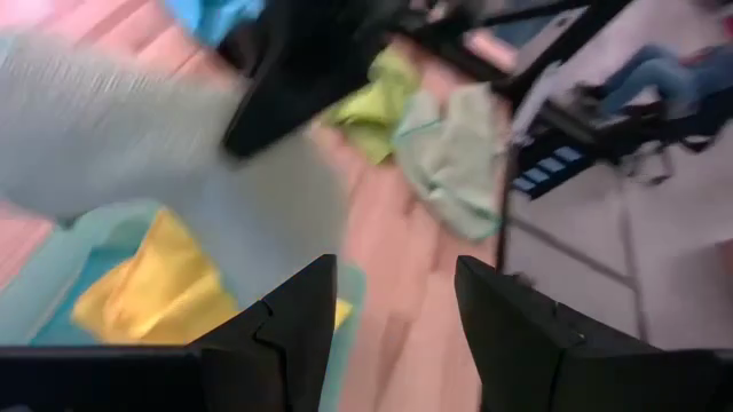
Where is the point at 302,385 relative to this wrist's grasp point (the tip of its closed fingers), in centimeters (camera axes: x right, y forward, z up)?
(-2.3, -3.9, -1.4)

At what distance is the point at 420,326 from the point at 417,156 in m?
0.238

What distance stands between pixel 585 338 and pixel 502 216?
54.1 cm

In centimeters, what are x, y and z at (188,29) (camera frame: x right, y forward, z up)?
(-24.4, 49.6, 24.3)

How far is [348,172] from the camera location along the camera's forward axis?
0.497 meters

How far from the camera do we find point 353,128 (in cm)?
53.1

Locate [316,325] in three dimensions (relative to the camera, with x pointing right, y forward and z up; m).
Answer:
(-0.011, 0.078, -0.025)

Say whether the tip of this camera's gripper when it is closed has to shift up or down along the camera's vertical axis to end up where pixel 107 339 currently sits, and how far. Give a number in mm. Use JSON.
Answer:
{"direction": "down", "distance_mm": 91}

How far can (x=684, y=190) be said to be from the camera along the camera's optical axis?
8.954 feet

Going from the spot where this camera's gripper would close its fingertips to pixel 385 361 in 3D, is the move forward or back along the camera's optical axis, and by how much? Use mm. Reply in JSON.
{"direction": "forward", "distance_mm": 294}

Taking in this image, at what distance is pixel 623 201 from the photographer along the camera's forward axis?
2326 mm

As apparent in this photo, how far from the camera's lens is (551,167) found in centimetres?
80.7

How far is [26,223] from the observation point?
328 mm

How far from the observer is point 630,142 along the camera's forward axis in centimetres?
73.7

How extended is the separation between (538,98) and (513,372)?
27.05 inches

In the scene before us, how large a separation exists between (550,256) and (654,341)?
69.7 centimetres

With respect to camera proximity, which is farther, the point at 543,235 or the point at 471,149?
the point at 543,235

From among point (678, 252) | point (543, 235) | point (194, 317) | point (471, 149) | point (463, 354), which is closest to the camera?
point (194, 317)

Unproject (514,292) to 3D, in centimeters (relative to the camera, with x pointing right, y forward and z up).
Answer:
(3.2, 8.0, -1.8)

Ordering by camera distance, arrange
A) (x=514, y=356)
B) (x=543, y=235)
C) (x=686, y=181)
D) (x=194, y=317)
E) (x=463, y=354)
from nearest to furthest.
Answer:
(x=514, y=356)
(x=194, y=317)
(x=463, y=354)
(x=543, y=235)
(x=686, y=181)

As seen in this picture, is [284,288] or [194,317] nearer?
[284,288]

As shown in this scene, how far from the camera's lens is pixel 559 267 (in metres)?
1.820

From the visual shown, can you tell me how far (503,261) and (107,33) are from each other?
0.594 meters

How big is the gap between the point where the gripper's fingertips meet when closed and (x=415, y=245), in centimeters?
38.2

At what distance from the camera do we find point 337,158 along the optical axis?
19.73 inches

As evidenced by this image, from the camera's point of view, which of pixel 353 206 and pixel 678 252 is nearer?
pixel 353 206

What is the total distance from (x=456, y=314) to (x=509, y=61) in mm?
581
